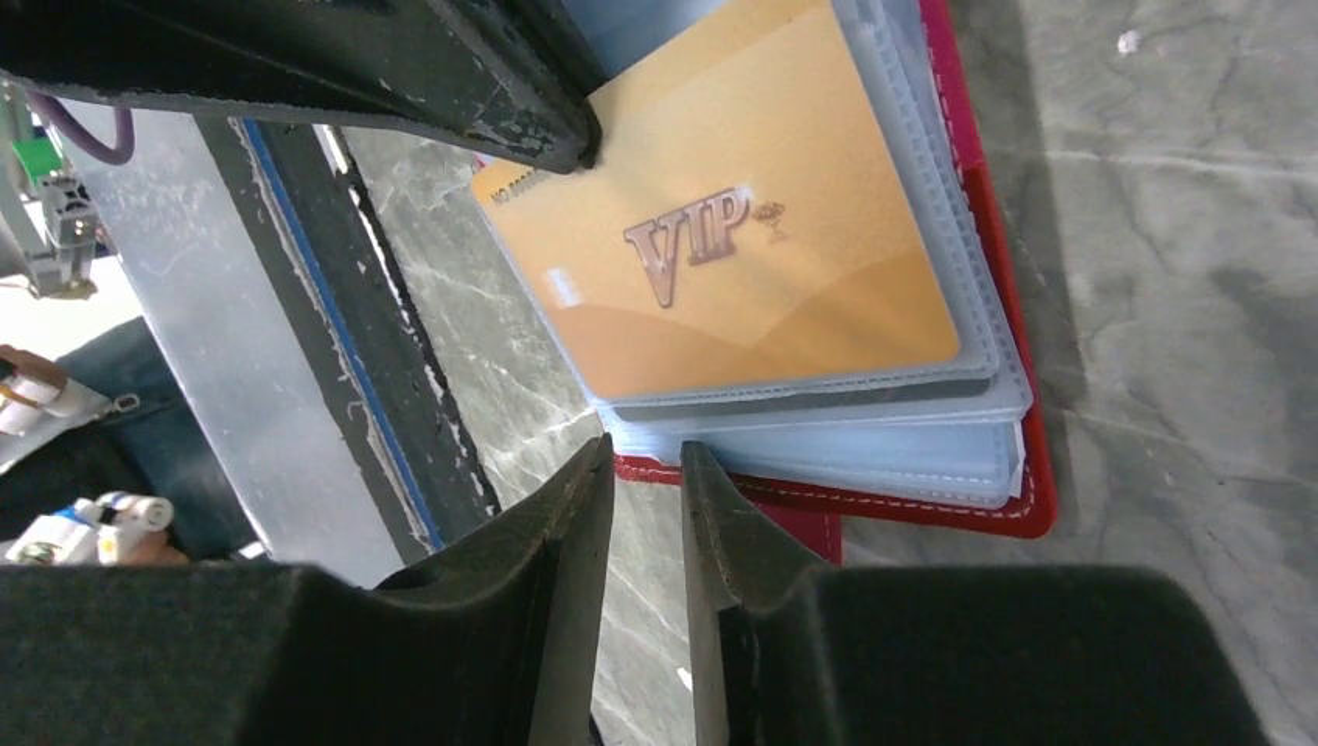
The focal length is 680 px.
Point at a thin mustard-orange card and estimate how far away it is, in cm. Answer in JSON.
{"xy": [720, 257], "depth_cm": 10.8}
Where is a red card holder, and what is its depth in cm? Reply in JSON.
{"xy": [807, 505], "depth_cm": 13.1}
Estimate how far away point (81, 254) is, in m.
0.702
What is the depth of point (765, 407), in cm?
12.4
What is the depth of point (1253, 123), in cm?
7.2
